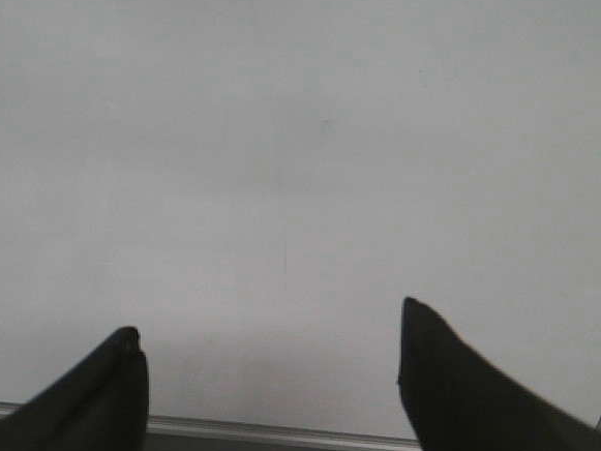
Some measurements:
[request] To center the gripper on the whiteboard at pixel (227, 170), go left or right? Tell me briefly.
[reply] Left, as far as I can tell.
[request] Suppose you drive the end effector forward by 10 cm. Would you still come up short of the whiteboard?
[reply] Yes.
